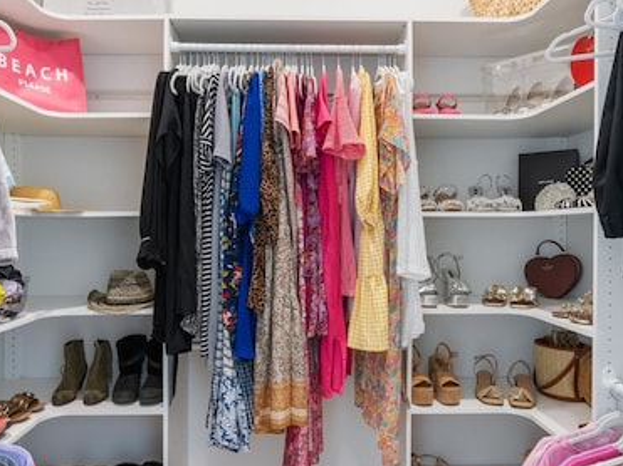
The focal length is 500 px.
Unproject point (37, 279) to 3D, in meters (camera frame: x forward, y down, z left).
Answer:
(2.10, 0.20, 1.17)

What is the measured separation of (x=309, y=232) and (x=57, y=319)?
1221 millimetres

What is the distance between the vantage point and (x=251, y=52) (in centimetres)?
192

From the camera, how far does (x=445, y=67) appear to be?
7.15ft

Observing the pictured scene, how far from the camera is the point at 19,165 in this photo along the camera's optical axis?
2070 mm

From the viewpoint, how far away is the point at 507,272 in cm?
220

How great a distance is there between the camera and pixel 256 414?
165cm

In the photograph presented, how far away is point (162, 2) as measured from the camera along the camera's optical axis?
200 centimetres

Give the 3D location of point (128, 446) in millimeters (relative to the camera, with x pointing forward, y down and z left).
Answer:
(2133, 913, 784)

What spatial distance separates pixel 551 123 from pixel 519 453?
55.5 inches

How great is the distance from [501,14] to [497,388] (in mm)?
1456

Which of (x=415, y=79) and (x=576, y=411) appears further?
(x=415, y=79)

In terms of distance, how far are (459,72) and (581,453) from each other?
1.56m

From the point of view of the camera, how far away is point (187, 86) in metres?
1.64

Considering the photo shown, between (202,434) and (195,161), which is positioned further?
(202,434)

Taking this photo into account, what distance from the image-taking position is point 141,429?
2134mm

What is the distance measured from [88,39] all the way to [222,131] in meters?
0.87

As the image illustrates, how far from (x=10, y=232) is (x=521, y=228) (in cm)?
192

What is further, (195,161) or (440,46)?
(440,46)

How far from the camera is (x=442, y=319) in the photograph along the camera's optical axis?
2191mm

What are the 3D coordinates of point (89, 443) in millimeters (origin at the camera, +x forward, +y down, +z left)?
(2125, 897, 947)
